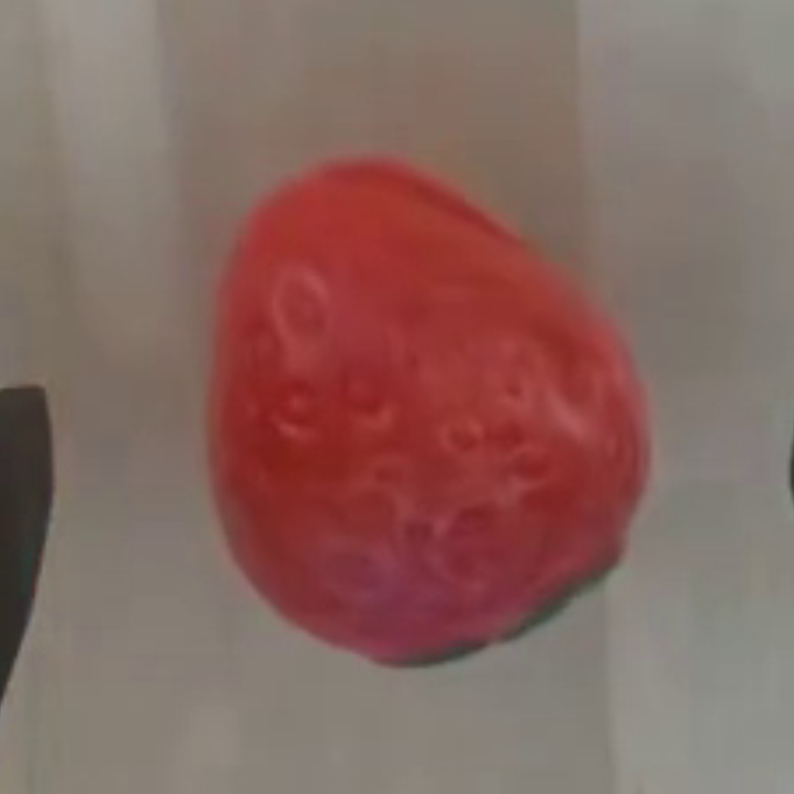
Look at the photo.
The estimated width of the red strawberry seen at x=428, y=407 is 38 mm.
